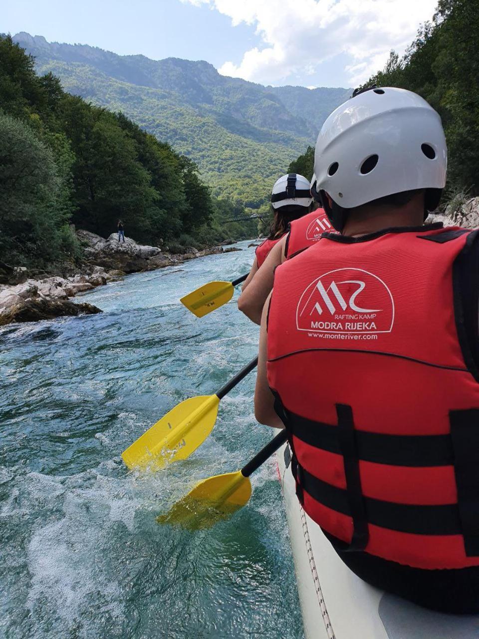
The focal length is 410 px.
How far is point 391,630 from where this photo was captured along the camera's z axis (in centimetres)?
102

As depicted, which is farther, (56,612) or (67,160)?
(67,160)

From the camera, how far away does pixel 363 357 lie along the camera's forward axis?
35.6 inches

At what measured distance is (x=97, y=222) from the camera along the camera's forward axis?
29172 millimetres

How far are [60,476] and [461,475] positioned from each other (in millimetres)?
3117

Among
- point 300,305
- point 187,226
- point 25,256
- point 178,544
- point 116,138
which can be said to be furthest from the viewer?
point 187,226

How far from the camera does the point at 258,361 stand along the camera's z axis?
1.18 metres

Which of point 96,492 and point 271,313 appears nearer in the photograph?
point 271,313

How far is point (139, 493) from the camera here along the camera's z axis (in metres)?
2.89

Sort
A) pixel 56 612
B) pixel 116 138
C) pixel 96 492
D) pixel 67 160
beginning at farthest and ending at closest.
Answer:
1. pixel 116 138
2. pixel 67 160
3. pixel 96 492
4. pixel 56 612

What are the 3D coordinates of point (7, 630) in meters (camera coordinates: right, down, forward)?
(-1.08, 1.45, 1.93)

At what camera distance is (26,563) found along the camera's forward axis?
7.62 feet

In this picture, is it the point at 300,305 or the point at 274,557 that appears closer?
the point at 300,305

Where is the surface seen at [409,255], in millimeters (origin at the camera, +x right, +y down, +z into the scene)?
(364, -137, 883)

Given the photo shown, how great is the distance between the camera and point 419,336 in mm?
840

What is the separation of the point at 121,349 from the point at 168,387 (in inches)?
82.9

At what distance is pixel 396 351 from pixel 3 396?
534cm

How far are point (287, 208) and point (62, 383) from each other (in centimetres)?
392

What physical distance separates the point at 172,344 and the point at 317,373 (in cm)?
603

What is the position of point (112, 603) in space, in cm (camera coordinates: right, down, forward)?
(-62, 139, 203)

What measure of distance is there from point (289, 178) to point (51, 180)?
651 inches

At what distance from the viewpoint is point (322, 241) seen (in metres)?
1.07

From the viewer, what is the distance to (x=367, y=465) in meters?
0.93
